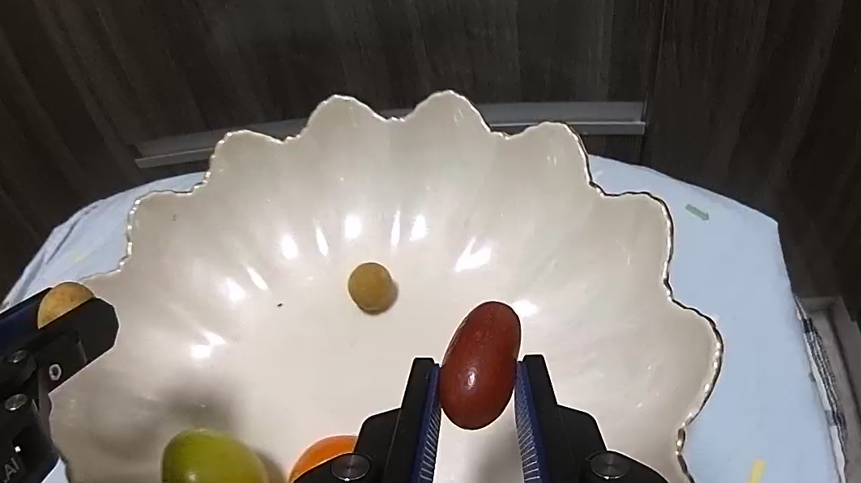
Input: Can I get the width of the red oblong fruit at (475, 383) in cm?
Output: 1.7 cm
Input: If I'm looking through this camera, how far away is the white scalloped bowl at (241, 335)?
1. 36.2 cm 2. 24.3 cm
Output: 2
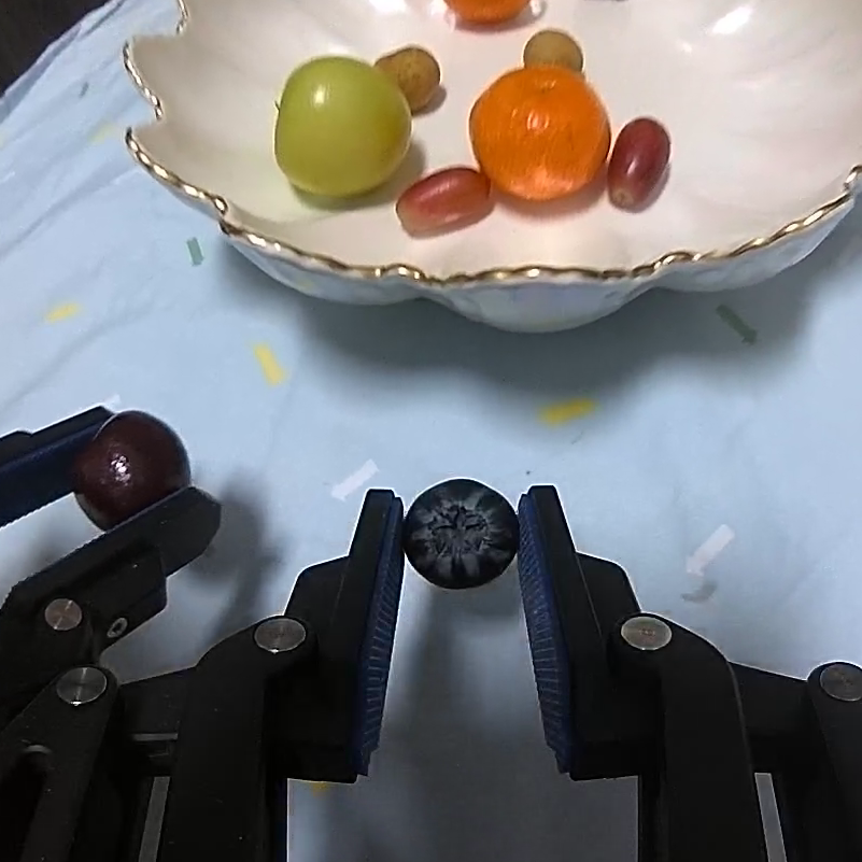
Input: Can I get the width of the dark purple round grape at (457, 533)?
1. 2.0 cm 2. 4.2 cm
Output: 1
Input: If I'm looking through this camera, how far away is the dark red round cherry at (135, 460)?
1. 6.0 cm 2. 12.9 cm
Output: 2
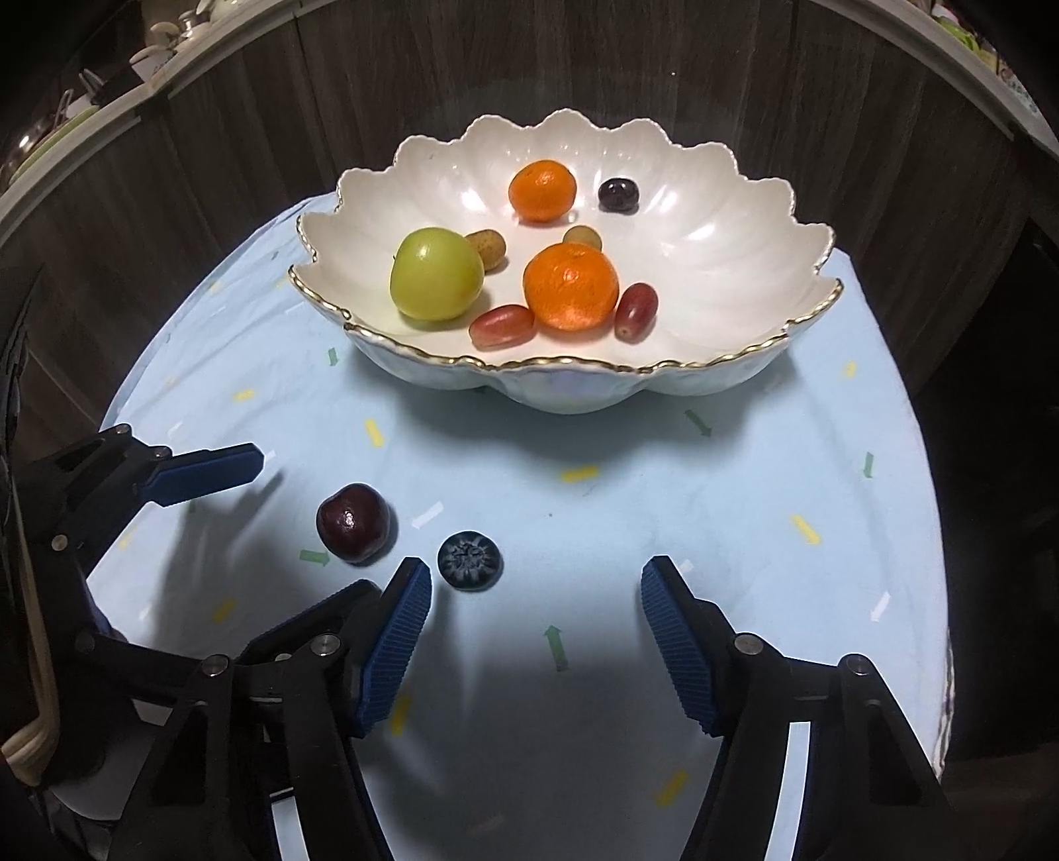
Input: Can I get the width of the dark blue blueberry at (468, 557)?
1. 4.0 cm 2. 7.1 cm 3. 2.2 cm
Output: 3
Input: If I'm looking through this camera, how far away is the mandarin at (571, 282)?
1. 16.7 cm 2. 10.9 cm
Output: 1
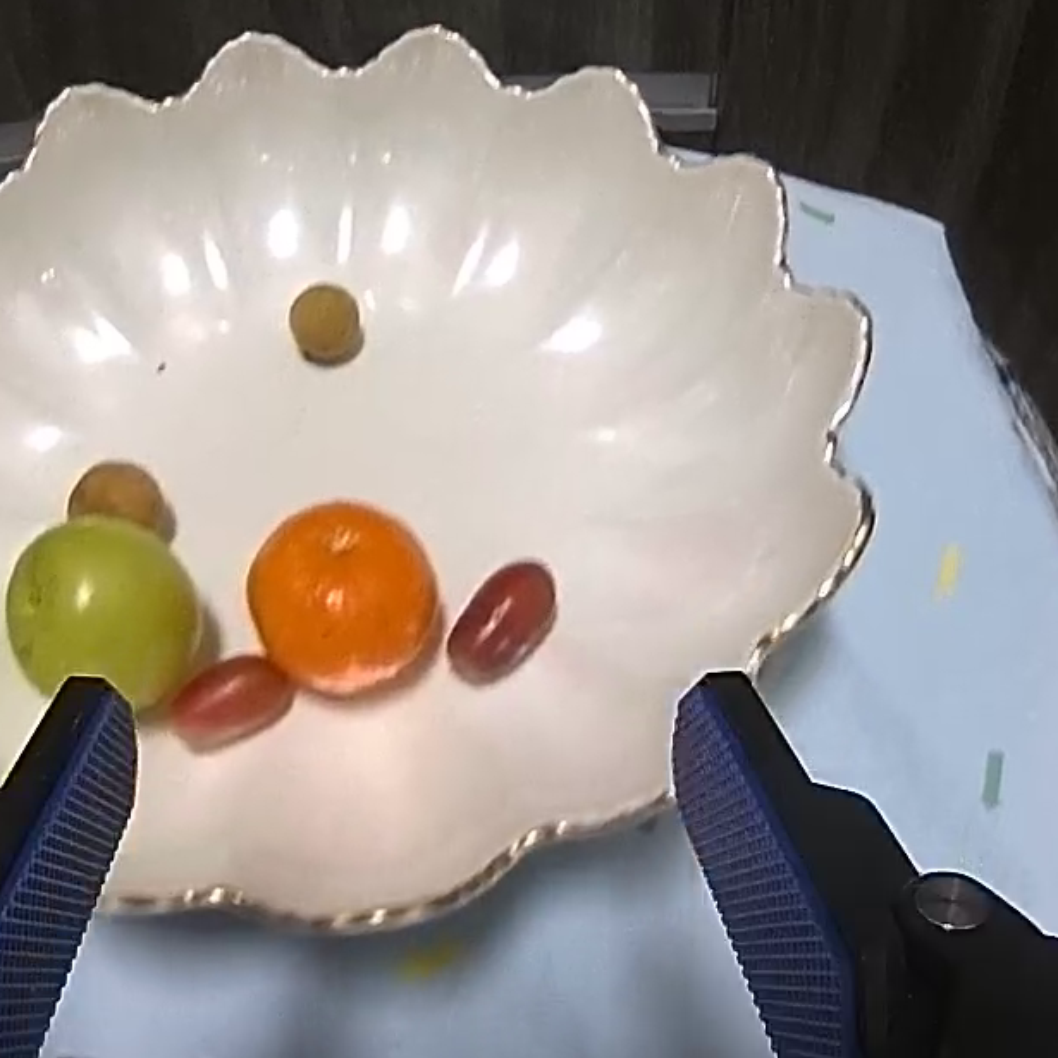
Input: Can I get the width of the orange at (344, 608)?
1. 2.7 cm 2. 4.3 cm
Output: 2
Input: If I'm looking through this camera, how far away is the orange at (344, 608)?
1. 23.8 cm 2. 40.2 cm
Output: 1
